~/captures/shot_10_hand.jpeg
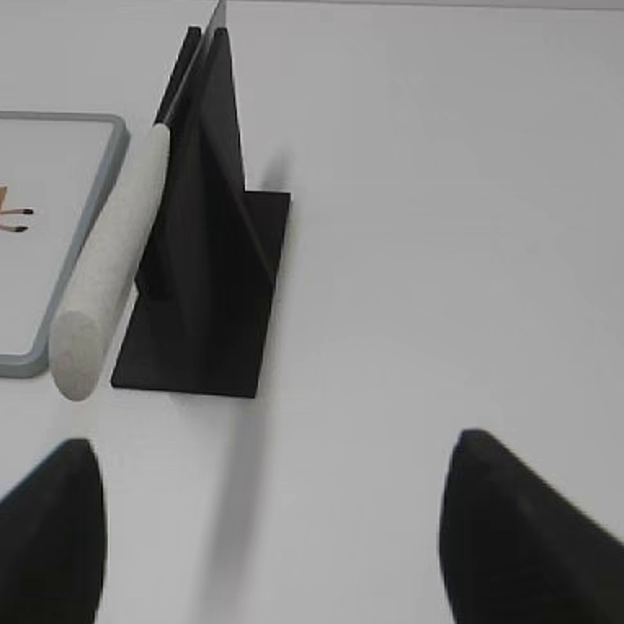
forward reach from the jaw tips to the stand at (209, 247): 30 cm
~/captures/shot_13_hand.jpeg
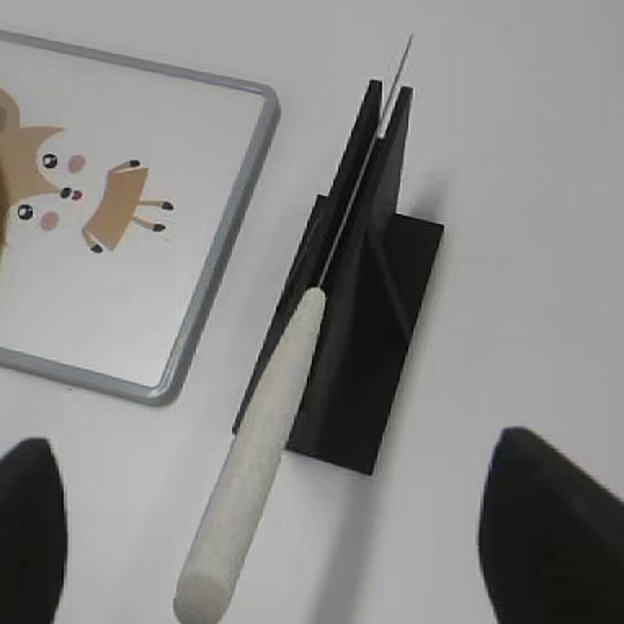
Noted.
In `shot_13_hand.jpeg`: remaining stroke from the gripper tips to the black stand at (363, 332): 29 cm
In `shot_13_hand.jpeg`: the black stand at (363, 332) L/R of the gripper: Right
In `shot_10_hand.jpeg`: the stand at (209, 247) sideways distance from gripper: Left: 3 cm
